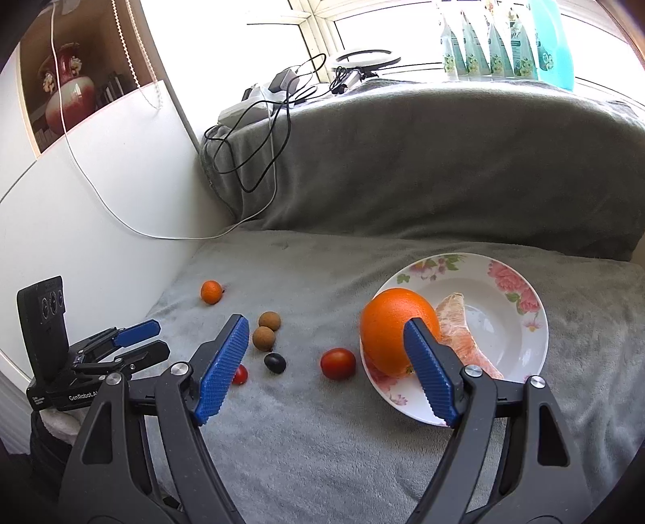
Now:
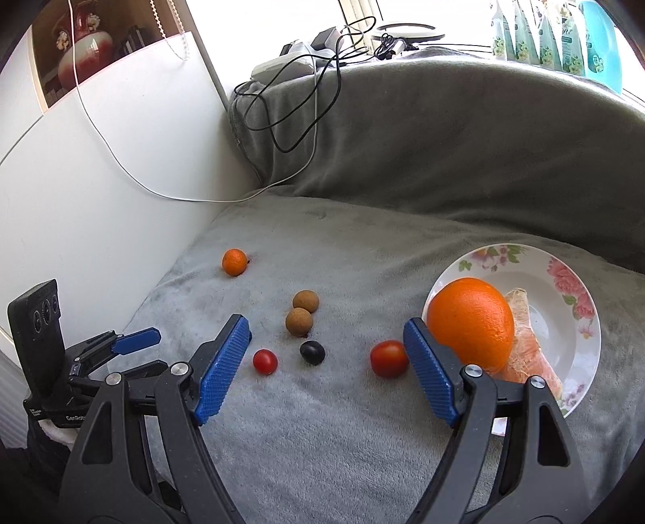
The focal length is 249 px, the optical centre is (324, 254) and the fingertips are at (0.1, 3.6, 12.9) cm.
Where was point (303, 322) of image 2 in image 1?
[266, 338]
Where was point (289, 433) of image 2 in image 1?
[258, 432]
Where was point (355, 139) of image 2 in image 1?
[308, 174]
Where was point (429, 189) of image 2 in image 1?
[378, 213]
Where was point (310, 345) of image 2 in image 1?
[272, 357]
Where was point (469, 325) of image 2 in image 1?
[386, 327]
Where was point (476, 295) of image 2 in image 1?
[394, 302]
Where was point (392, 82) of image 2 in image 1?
[332, 121]
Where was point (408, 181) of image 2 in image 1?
[358, 208]
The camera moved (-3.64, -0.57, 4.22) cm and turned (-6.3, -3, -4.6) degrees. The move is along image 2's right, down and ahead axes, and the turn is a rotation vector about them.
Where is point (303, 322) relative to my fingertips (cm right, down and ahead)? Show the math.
Match in image 1: (266, 338)
Lens distortion: too large to triangulate
Depth ≈ 22.6 cm
Right of the camera ≈ -1.9 cm
Down from the camera ≈ 6.4 cm
Offset = (right, down, depth) − fingertips = (-1.9, 6.4, 22.6) − (0.1, 3.6, 12.9) = (-2.0, 2.8, 9.7) cm
Between the fingers? no
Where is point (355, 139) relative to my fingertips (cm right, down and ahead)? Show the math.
Match in image 1: (308, 174)
Lens distortion: too large to triangulate
Depth ≈ 31.2 cm
Right of the camera ≈ 4.3 cm
Down from the camera ≈ -15.7 cm
Offset = (right, down, depth) − fingertips = (4.3, -15.7, 31.2) − (0.1, 3.6, 12.9) = (4.2, -19.3, 18.3) cm
Between the fingers? no
